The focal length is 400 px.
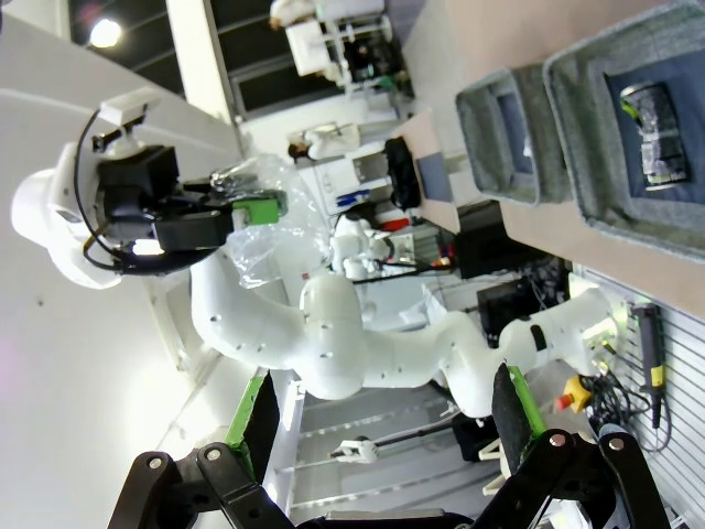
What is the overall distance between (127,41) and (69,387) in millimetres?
5716

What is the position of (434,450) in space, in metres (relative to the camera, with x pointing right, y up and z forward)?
(0.870, -1.819, 3.862)

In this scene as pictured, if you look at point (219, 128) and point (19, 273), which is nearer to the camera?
point (19, 273)

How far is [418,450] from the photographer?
12.782 ft

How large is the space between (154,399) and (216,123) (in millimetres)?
4011

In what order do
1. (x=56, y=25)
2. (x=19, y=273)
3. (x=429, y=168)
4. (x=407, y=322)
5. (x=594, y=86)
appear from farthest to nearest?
(x=56, y=25)
(x=407, y=322)
(x=429, y=168)
(x=19, y=273)
(x=594, y=86)

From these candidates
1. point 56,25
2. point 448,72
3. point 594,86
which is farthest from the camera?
point 56,25

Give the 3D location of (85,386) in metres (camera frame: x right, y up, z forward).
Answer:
(-1.258, -0.533, 1.584)

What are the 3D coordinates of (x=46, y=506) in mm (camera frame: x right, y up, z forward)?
(-1192, -912, 1061)

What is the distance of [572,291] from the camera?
907 mm

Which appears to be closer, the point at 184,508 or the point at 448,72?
the point at 184,508

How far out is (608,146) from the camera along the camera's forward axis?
0.43m

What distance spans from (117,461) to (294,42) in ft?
15.87

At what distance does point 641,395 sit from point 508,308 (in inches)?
85.66

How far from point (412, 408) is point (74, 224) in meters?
4.51

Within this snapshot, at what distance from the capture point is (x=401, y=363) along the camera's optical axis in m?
0.74

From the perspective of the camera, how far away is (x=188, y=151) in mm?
3800

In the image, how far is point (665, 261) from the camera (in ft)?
1.29

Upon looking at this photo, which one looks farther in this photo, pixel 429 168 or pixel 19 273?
pixel 429 168

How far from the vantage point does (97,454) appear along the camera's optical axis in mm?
1492

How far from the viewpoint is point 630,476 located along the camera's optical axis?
2.89 inches

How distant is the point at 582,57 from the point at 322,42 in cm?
491.8

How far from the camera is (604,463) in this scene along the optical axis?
8.3 cm
